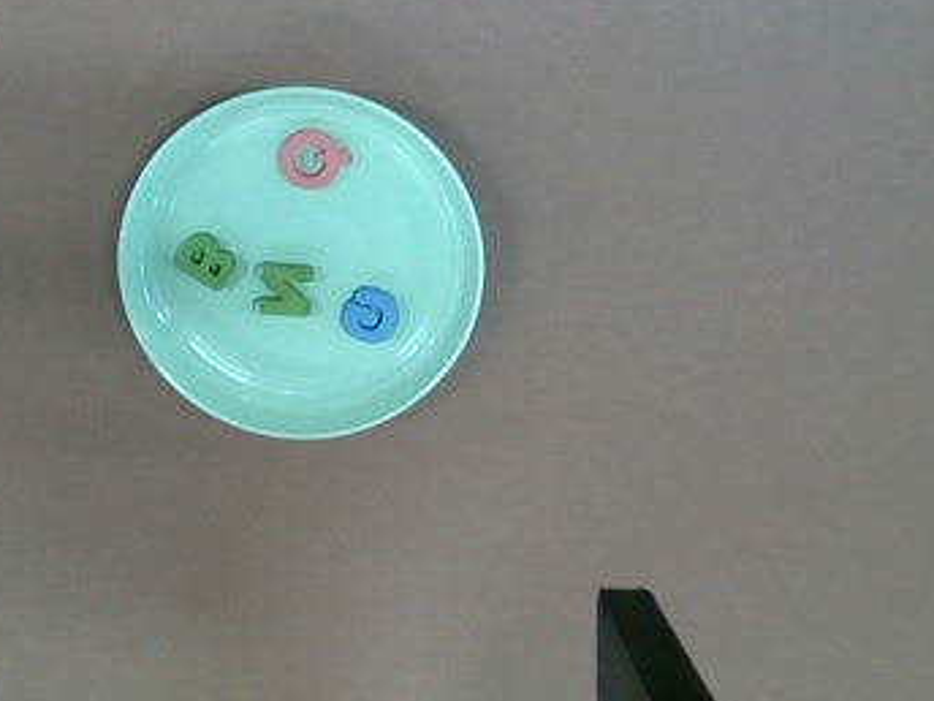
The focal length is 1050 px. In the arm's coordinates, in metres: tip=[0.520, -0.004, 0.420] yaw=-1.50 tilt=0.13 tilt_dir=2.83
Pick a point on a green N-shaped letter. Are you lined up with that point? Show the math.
Green N-shaped letter: at (286, 302)
Spot straight below the gripper: (366, 152)
Error right in the picture ≈ -0.045 m
Error up in the picture ≈ -0.085 m
Picture right, in the arm's axes = (cos(yaw), sin(yaw)) = (cos(-1.50), sin(-1.50)) = (0.071, -0.997)
Picture up, in the arm's axes = (-sin(yaw), cos(yaw)) = (0.997, 0.071)
Move = error right · picture right + error up · picture up = -0.045 · (0.071, -0.997) + (-0.085) · (0.997, 0.071) = (-0.088, 0.039) m
Goal = tip + move = (0.520, -0.004) + (-0.088, 0.039) = (0.432, 0.035) m
Distance to move = √((-0.088)² + 0.039²) = 0.096 m
Lined up (within 0.02 m)? 0.096 ≥ 0.02, so no
